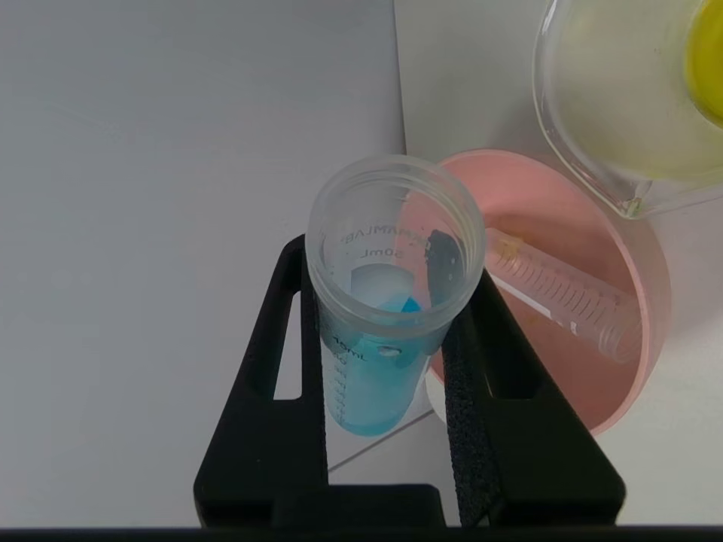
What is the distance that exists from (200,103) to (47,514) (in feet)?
0.819

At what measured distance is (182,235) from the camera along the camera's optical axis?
28.1 cm

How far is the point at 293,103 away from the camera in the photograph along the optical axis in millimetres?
308

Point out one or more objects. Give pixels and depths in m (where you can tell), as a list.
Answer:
- drained clear graduated tube [559, 289]
- bowl [648, 315]: 0.187 m

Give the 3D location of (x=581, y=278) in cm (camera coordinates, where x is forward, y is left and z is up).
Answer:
(25.3, -11.2, -0.4)

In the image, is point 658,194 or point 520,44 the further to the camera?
point 520,44

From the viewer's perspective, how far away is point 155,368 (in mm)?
287

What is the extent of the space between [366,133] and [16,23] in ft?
0.694

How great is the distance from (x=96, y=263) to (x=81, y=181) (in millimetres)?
44

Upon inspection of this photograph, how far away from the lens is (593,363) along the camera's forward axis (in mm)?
269

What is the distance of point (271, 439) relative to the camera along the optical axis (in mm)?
72

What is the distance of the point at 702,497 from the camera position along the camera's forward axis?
0.906 feet

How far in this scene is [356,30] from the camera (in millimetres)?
327

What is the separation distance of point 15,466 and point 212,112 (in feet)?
0.732

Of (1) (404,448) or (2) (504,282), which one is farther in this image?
(1) (404,448)

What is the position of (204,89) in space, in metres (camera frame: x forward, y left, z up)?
(0.272, 0.090, 0.104)

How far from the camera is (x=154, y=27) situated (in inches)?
9.85

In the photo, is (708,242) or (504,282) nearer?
(708,242)
